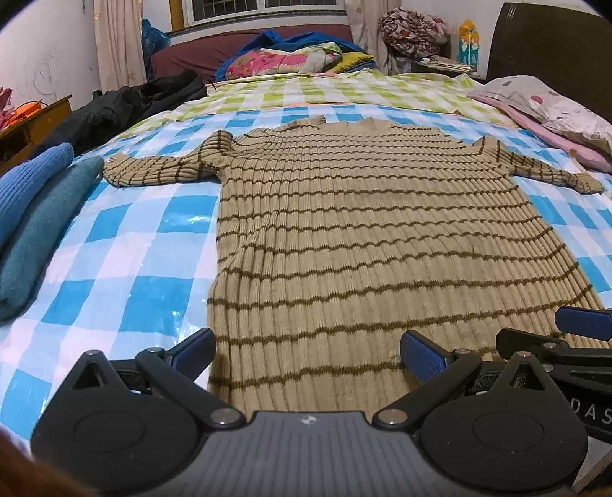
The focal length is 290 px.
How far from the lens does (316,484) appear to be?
0.04m

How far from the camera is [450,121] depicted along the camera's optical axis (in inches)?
22.09

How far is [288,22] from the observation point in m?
1.60

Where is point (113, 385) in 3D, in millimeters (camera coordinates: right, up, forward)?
(-54, -34, 61)

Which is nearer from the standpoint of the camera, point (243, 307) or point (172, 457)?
point (172, 457)

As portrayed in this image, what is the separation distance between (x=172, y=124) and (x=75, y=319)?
57.1 centimetres

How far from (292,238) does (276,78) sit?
1.15m

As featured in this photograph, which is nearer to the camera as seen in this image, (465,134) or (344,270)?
(344,270)

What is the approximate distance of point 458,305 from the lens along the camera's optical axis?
0.579 ft

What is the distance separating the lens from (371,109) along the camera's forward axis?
0.58 meters

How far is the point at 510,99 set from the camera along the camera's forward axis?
653 mm

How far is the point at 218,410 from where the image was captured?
61 millimetres

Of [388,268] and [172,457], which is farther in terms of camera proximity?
[388,268]

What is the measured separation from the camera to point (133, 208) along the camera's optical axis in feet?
0.92

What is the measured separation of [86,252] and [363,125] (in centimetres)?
45.6

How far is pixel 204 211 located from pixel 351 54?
1.89 metres

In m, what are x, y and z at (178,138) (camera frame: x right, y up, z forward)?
(-0.253, 0.246, 0.477)

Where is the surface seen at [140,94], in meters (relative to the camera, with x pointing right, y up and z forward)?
(-0.593, 0.606, 0.749)

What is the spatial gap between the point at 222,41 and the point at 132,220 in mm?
2128

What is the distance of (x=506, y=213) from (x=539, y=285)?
0.348 feet

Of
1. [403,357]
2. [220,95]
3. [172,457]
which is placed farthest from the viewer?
[220,95]

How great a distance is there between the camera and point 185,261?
228mm

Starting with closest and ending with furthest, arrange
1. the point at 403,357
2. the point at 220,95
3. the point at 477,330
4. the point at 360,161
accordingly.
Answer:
the point at 403,357 → the point at 477,330 → the point at 360,161 → the point at 220,95
